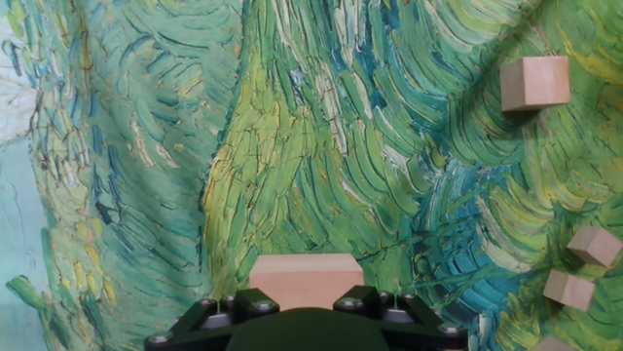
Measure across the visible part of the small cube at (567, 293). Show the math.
Real size: about 1.9 cm
Edges: (564, 303), (573, 277)
Apparent size = sqrt((573 - 564)^2 + (303 - 277)^2) = 28 px
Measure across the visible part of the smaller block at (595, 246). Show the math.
Real size: about 2.5 cm
Edges: (585, 261), (606, 231)
Apparent size = sqrt((606 - 585)^2 + (261 - 231)^2) = 37 px
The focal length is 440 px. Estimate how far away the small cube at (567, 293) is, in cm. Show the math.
Depth = focal length * real size / apparent size = 440 * 1.9 / 28 = 29.9 cm
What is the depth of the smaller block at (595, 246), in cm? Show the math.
Depth = focal length * real size / apparent size = 440 * 2.5 / 37 = 29.7 cm
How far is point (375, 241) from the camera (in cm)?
30.1
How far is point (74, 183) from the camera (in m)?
0.279
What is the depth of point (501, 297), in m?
0.307
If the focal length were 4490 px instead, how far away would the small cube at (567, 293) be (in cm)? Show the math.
Depth = focal length * real size / apparent size = 4490 * 1.9 / 28 = 304.7 cm
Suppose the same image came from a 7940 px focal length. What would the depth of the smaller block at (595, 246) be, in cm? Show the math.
Depth = focal length * real size / apparent size = 7940 * 2.5 / 37 = 536.5 cm
